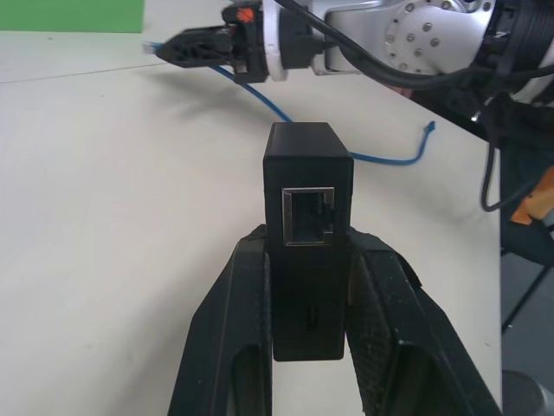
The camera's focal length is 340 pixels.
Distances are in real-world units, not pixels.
What's the as-the-crow-flies distance from the point at (506, 48) to the point at (382, 38)? Roughly is fine.
0.08 m
The point at (382, 38) or the point at (460, 256), farther from camera?
The point at (460, 256)
What is the direct line distance between the point at (1, 293) and the point at (259, 269)? Roughly is fine.
0.15 m
Check whether the distance from the camera to the point at (223, 323) is below 0.1 m.
Yes
Estimate depth: the point at (525, 240). Roughly is fine.
0.92 m
What's the range from the camera to the point at (1, 293)? Roughly is fine.
0.15 m
camera to the point at (506, 48) distance pls
Roughly is fine.
0.22 m
Tell me the distance between the point at (525, 240) and the point at (223, 323). Roughly is fine.
1.10 m
